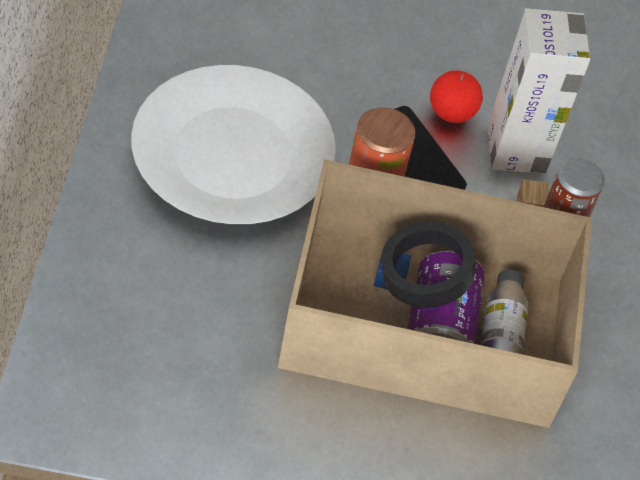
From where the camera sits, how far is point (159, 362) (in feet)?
5.302

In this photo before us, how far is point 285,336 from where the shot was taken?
5.172 ft

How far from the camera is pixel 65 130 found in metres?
2.408

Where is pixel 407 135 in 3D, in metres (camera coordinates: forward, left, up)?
(1.681, -0.098, 0.117)

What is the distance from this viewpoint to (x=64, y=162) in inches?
96.69

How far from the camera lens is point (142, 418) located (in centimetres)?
157.5

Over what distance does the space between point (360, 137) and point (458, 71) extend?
0.223 m

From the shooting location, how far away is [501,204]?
5.405 ft

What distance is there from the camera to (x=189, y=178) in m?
1.759

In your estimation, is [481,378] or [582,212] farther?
[582,212]

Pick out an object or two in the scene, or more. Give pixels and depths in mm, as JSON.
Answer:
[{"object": "bottle", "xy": [506, 314], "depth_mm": 1645}, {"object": "box", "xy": [538, 90], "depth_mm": 1707}]

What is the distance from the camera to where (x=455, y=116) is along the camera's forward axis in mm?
1829

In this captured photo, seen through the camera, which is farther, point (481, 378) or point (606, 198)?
point (606, 198)

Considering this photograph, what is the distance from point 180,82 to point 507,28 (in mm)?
447

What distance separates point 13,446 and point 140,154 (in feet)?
1.277

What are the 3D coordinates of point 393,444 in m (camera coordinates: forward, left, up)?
(1.592, -0.078, -0.216)

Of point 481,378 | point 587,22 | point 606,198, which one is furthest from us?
point 587,22

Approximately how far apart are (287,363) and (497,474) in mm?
251
